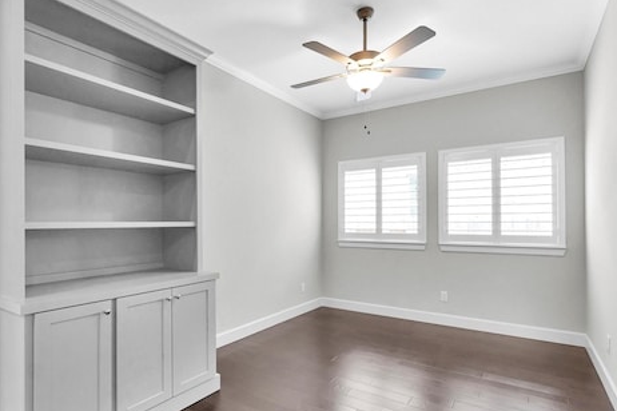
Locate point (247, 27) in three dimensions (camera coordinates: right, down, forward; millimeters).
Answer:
(-509, -1479, 3186)

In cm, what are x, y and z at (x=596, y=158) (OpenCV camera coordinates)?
(237, -39, 324)

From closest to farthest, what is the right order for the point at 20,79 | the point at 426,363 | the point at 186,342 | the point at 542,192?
the point at 20,79
the point at 186,342
the point at 426,363
the point at 542,192

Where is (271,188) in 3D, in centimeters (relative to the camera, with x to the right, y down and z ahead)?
(-45, -20, 460)

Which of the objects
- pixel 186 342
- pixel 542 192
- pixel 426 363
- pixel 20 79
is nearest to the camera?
pixel 20 79

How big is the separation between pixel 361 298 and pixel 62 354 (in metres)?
3.88

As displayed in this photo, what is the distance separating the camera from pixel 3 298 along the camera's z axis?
192cm

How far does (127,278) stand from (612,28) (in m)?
3.70

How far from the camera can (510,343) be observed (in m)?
3.97

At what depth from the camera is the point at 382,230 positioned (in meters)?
5.10

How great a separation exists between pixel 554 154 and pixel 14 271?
4.70 metres

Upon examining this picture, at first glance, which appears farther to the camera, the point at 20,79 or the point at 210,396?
the point at 210,396

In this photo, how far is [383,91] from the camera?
471 centimetres

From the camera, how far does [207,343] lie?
2796mm

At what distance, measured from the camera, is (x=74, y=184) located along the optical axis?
2573 mm

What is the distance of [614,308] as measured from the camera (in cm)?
263

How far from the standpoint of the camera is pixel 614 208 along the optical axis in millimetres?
2605

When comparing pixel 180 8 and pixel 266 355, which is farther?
pixel 266 355

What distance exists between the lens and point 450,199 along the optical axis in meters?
4.63

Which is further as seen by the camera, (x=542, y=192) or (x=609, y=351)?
(x=542, y=192)

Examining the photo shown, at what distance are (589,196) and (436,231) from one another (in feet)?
5.11

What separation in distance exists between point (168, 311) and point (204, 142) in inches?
71.2

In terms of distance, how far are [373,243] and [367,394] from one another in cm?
254
